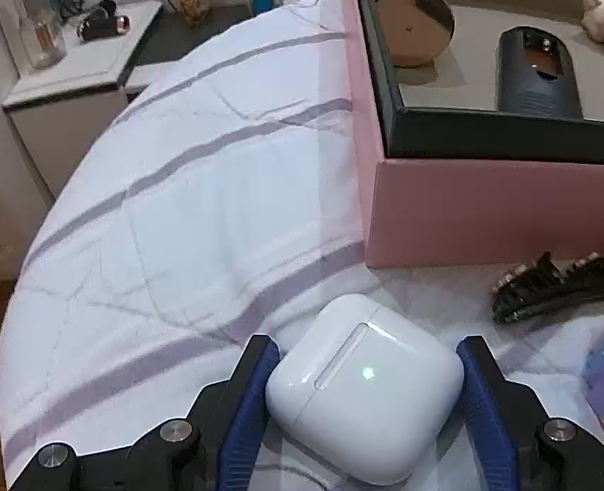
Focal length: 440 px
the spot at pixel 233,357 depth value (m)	0.12
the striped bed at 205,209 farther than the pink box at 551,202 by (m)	0.04
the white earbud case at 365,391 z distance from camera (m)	0.10
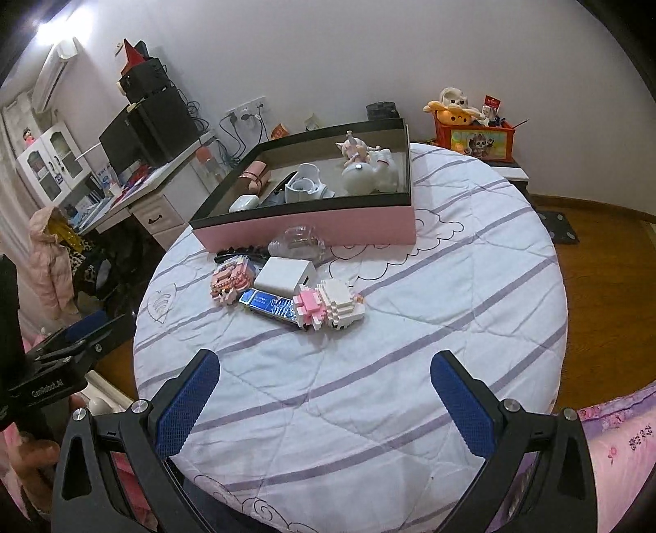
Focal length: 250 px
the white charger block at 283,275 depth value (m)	0.24
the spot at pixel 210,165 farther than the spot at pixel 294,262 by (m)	0.79
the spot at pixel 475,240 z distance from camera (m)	0.22
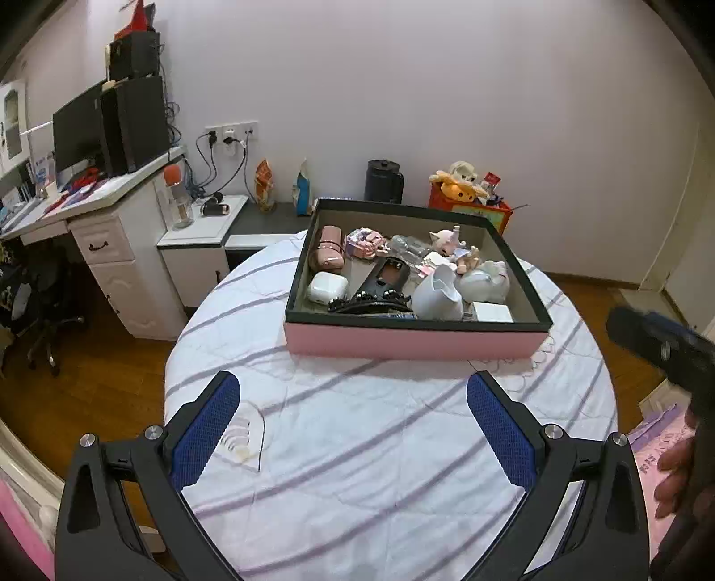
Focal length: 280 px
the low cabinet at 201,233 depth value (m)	0.92
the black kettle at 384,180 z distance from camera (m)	1.01
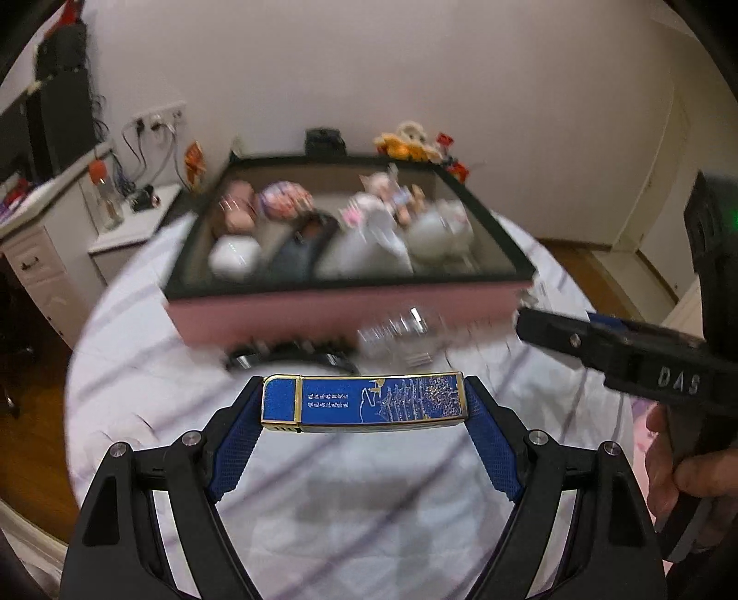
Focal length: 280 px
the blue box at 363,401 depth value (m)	0.10
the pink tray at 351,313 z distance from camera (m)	0.19
